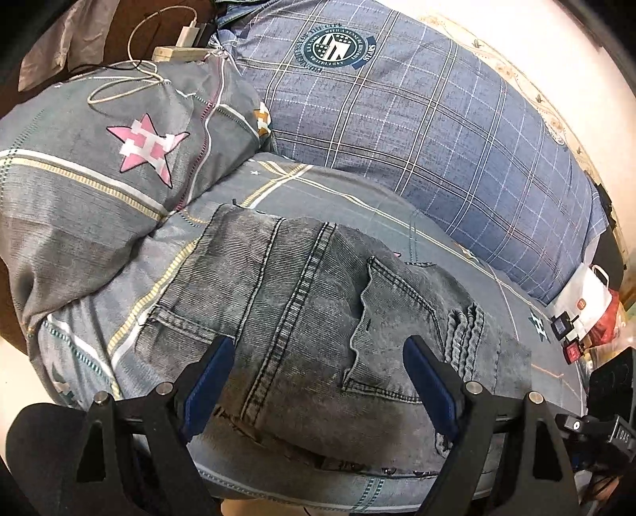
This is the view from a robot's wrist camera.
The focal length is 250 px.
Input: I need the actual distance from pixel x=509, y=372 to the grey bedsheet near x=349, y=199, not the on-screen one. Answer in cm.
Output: 35.7 cm.
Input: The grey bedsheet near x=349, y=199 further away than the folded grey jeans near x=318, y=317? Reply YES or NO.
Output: YES.
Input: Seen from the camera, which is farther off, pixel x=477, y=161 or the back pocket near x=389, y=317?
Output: Pixel x=477, y=161.
